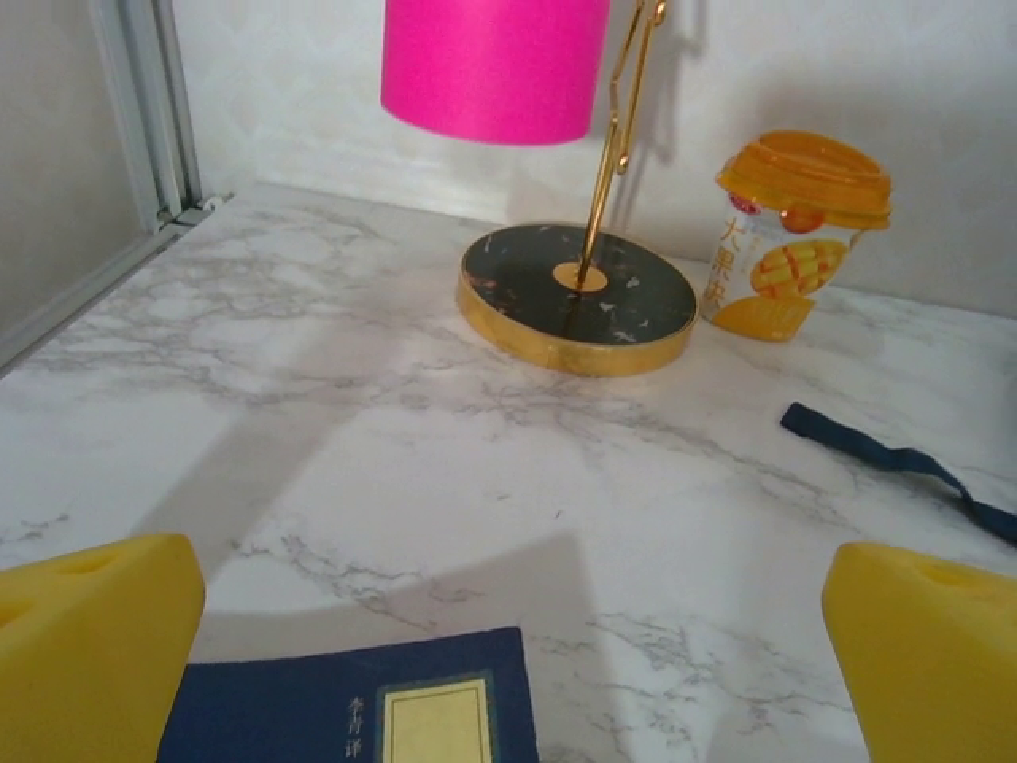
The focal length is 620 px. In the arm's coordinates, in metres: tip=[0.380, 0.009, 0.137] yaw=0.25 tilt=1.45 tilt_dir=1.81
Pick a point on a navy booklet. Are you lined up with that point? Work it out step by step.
Navy booklet: pixel (366, 708)
Where the gripper would land if it went straight down: below the picture
Offset right in the picture ≈ -0.029 m
Offset up in the picture ≈ 0.029 m
Picture right, in the arm's axes = (cos(yaw), sin(yaw)) = (cos(0.25), sin(0.25)) = (0.969, 0.247)
Picture up, in the arm's axes = (-sin(yaw), cos(yaw)) = (-0.247, 0.969)
Move = offset right × picture right + offset up × picture up = -0.029 × (0.969, 0.247) + 0.029 × (-0.247, 0.969) = (-0.035, 0.021) m
Goal = tip + move = (0.380, 0.009) + (-0.035, 0.021) = (0.345, 0.030) m
Distance to move = √((-0.035)² + 0.021²) = 0.041 m
Lined up (within 0.02 m)? 0.041 ≥ 0.02, so no
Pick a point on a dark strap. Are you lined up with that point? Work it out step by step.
Dark strap: pixel (898, 461)
Where the gripper would land if it went straight down: below the picture
Offset right in the picture ≈ 0.217 m
Offset up in the picture ≈ 0.177 m
Picture right, in the arm's axes = (cos(yaw), sin(yaw)) = (cos(0.25), sin(0.25)) = (0.969, 0.247)
Picture up, in the arm's axes = (-sin(yaw), cos(yaw)) = (-0.247, 0.969)
Move = offset right × picture right + offset up × picture up = 0.217 × (0.969, 0.247) + 0.177 × (-0.247, 0.969) = (0.167, 0.225) m
Goal = tip + move = (0.380, 0.009) + (0.167, 0.225) = (0.547, 0.234) m
Distance to move = √(0.167² + 0.225²) = 0.280 m
Lined up (within 0.02 m)? 0.280 ≥ 0.02, so no
